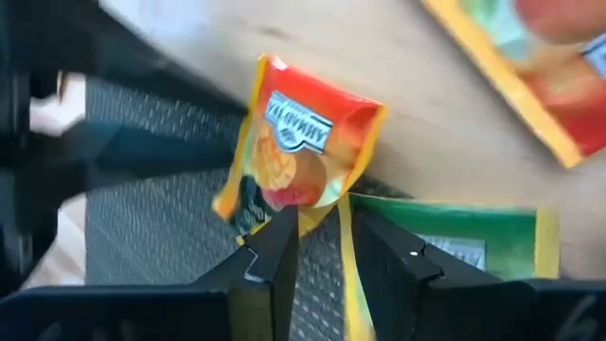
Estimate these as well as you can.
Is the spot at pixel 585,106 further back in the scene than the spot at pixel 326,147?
Nope.
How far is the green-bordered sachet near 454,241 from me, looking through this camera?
Around 9.4cm.
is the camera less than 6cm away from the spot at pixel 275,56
Nope.
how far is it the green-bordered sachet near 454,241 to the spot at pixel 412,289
Around 4.0cm.
